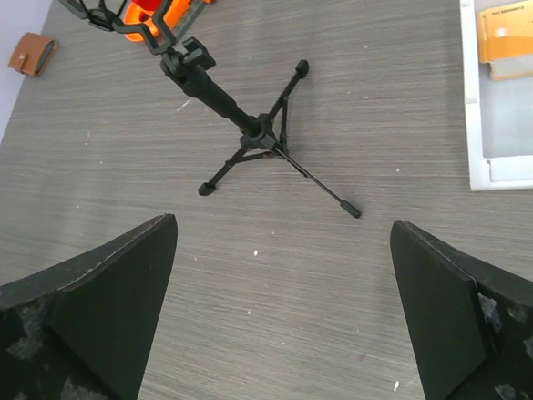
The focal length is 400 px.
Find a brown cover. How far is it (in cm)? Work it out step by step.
Pixel: (34, 42)
Endpoints: (23, 73), (42, 35)
Apparent size = sqrt((42 - 23)^2 + (73 - 35)^2) = 42 px
True size: about 8.1 cm
Distance = focal length * true size / apparent size = 400 * 8.1 / 42 = 77.1 cm
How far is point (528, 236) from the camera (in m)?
0.326
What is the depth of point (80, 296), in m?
0.082
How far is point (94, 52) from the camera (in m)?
0.673
